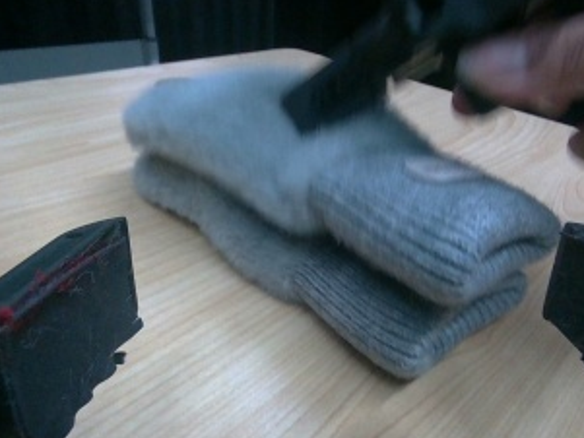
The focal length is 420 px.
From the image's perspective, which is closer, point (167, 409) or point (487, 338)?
point (167, 409)

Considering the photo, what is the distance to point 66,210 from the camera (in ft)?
0.80

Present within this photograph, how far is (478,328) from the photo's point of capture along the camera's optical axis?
179mm

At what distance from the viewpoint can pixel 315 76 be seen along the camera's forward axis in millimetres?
169

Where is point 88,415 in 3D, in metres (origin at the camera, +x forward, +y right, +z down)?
(0.140, -0.067, 0.065)

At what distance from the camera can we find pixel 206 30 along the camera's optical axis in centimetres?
153.1

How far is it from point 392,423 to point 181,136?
0.486 feet

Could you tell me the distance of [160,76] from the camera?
490 mm

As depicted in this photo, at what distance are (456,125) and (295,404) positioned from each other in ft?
1.12

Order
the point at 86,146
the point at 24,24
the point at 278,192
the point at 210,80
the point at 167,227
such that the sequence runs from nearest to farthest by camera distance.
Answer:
the point at 278,192 < the point at 210,80 < the point at 167,227 < the point at 86,146 < the point at 24,24

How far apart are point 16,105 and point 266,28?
134.6 centimetres

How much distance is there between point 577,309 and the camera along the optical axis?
8.1 centimetres

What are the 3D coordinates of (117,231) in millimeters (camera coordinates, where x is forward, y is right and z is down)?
(81, -33, 2)

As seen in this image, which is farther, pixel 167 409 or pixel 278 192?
pixel 278 192

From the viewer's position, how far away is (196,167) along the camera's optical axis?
0.655 feet

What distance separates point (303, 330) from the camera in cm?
17.6

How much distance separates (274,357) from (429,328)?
2.35 inches

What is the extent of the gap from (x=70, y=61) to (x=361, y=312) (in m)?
1.50

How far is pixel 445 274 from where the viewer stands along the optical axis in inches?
5.02

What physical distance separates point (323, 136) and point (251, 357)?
0.302 ft

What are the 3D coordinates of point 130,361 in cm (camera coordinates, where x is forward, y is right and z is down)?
(15.8, -6.0, 5.4)

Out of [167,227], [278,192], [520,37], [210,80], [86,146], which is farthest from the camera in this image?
[86,146]

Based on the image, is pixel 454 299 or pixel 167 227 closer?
pixel 454 299
